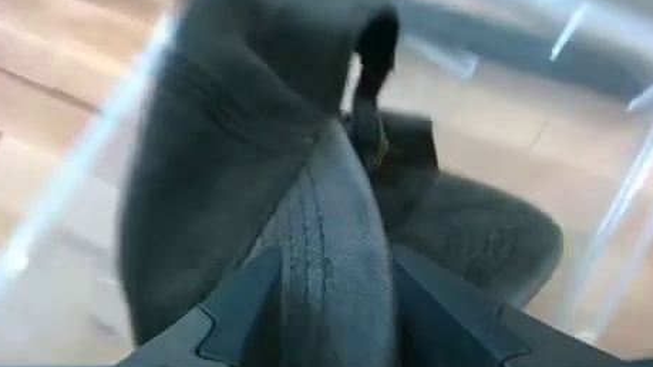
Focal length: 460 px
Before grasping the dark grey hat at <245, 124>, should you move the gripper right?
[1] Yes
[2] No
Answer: 2
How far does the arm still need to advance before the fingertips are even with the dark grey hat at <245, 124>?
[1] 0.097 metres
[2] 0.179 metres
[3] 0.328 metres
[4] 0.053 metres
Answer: 4
